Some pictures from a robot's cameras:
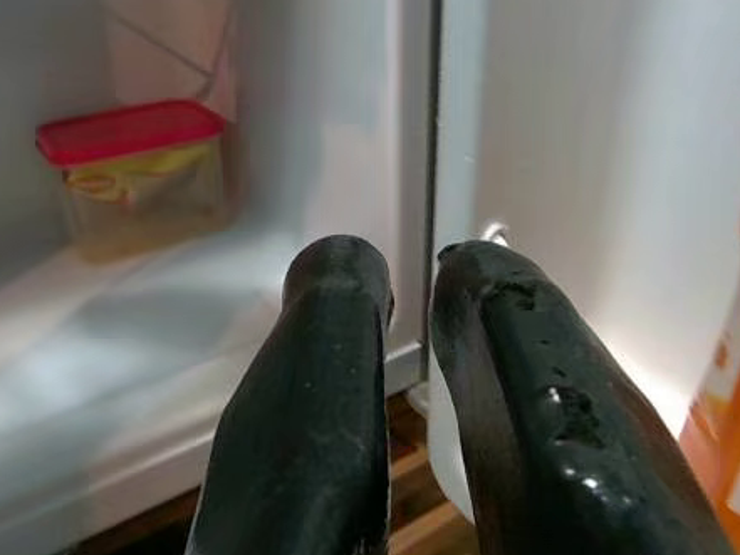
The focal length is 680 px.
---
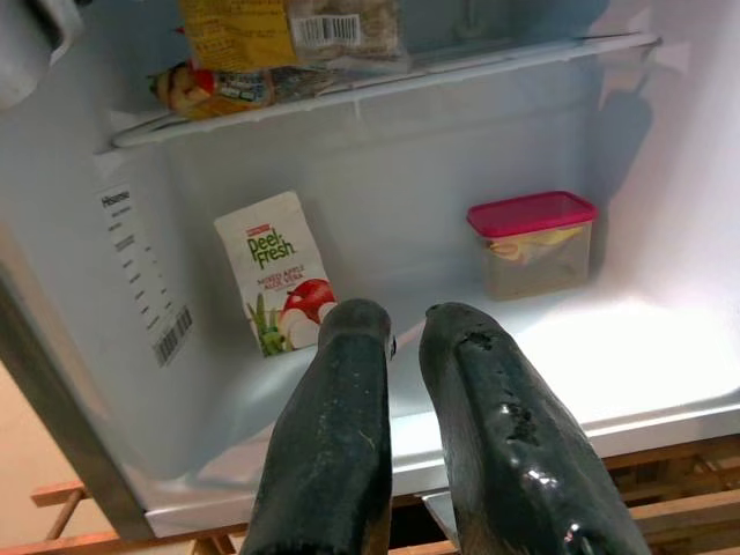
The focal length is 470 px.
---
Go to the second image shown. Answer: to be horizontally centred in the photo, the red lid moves left.
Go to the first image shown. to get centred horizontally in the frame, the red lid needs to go right.
